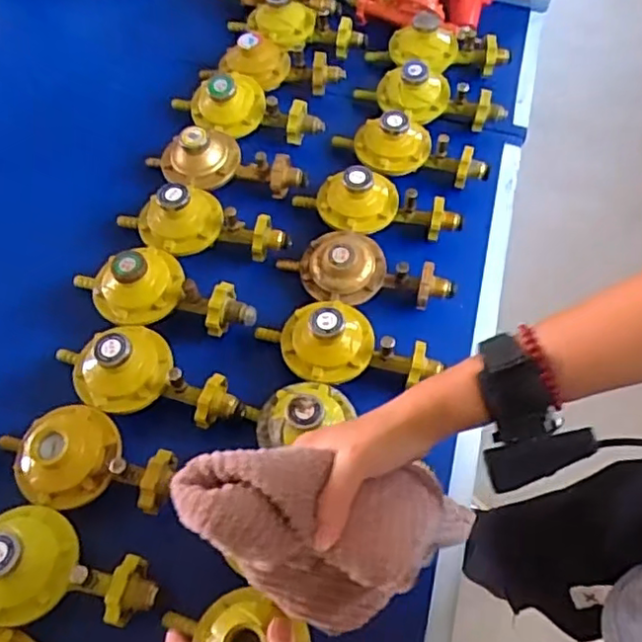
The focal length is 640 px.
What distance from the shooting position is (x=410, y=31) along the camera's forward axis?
2.538ft

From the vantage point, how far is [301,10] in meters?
0.790

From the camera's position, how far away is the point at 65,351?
0.582 metres

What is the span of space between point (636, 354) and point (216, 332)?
35.7 centimetres

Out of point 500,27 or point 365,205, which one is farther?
point 500,27

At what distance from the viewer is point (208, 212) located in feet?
2.107

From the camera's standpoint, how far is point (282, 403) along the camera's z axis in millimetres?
544

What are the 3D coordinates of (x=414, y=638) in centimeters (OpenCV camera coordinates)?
(6.9, 23.5, 47.4)

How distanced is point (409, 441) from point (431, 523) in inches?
2.29

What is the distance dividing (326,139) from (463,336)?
279 mm

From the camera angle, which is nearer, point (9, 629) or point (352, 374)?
point (9, 629)

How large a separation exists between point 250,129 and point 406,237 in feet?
0.718

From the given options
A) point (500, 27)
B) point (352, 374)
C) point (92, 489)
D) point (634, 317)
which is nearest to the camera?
point (634, 317)

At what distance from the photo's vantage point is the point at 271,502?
36.6 cm

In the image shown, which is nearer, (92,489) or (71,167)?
(92,489)

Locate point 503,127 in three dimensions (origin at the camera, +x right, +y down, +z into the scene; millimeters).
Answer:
(220, -233, 774)

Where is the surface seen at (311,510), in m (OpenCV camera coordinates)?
(-0.005, 0.110, 0.372)

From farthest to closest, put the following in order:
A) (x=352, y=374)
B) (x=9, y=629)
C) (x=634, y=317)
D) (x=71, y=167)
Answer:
1. (x=71, y=167)
2. (x=352, y=374)
3. (x=9, y=629)
4. (x=634, y=317)

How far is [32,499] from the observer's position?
50.1 centimetres

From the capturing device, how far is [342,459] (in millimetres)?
382

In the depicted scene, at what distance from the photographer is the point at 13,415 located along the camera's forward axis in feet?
1.905

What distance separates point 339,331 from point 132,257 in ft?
0.648

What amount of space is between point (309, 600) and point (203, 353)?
0.280 metres
